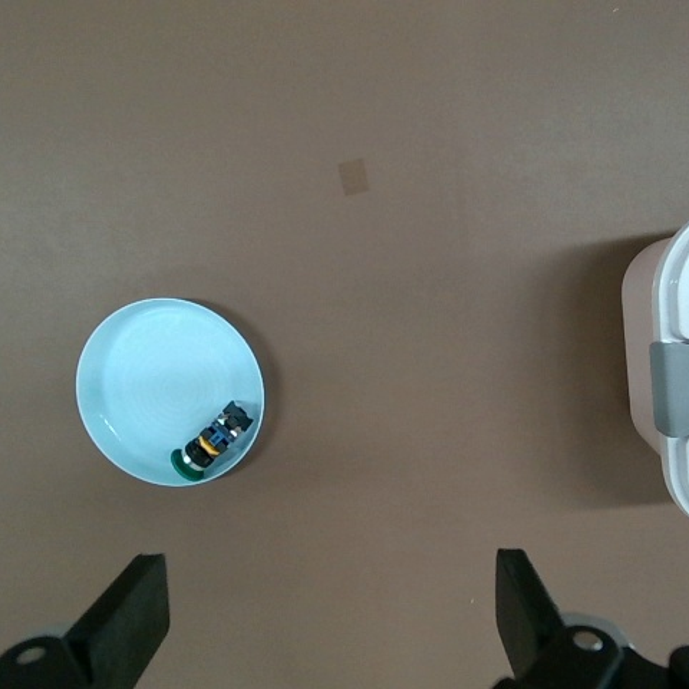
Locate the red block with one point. Not found.
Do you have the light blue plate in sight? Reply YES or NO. YES.
